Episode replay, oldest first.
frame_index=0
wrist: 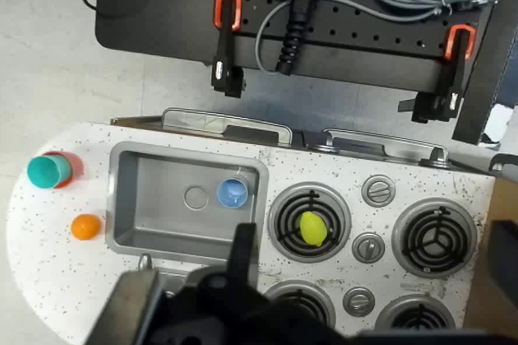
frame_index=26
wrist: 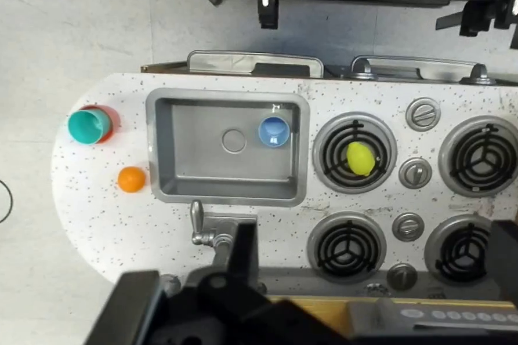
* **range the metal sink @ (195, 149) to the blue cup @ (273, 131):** 15.8 cm
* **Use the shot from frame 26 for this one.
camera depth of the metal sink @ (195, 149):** 72.6 cm
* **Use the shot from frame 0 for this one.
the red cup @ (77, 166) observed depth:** 67.3 cm
